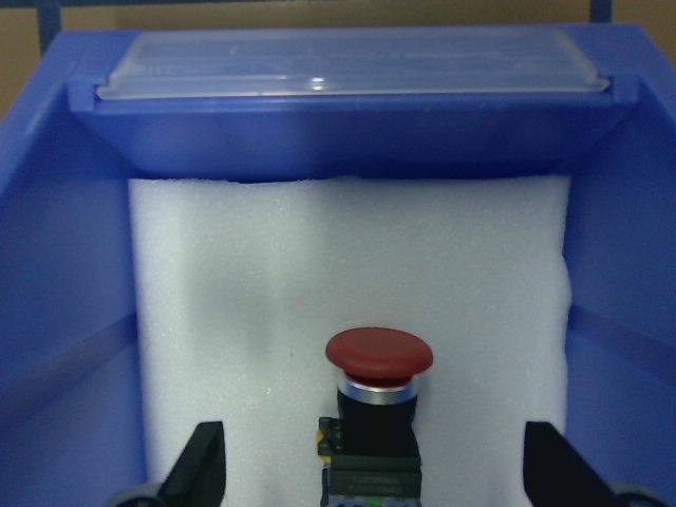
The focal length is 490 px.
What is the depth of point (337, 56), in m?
0.16
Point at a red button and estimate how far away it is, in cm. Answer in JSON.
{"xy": [376, 356], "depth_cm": 17.1}
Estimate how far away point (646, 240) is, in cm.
15.3
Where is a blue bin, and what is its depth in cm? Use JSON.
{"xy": [74, 145], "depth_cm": 15.3}
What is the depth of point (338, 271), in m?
0.20
